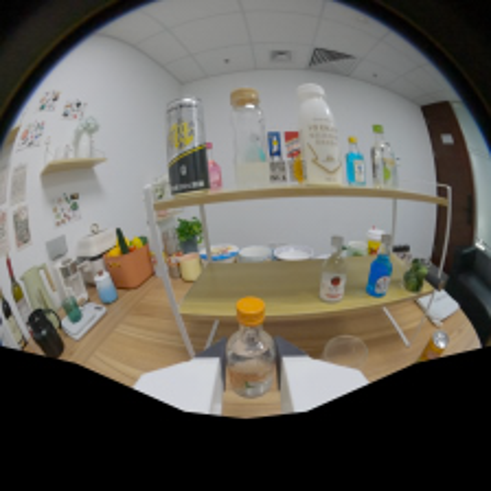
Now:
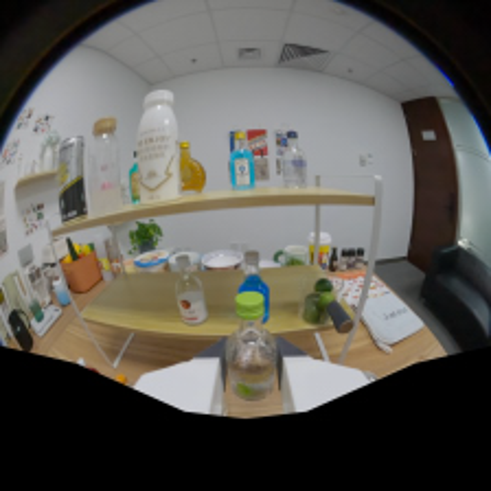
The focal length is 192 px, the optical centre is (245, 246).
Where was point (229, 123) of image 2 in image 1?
[266, 124]
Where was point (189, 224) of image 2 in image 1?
[228, 223]
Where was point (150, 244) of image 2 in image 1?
[193, 241]
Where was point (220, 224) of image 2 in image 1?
[259, 224]
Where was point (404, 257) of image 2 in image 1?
[429, 259]
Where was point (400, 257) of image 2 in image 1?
[425, 258]
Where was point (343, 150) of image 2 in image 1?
hidden
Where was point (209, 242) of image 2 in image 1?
[247, 241]
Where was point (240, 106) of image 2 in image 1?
[275, 107]
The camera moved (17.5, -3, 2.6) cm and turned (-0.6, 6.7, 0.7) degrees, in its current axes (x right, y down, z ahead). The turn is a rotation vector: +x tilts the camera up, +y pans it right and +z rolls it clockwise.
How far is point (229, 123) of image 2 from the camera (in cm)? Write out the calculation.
In image 1: (266, 124)
Lens distortion: too large to triangulate
Estimated depth ~ 170.1 cm
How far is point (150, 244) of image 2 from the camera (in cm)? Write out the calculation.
In image 1: (193, 241)
Lens distortion: too large to triangulate
Estimated depth ~ 138.7 cm
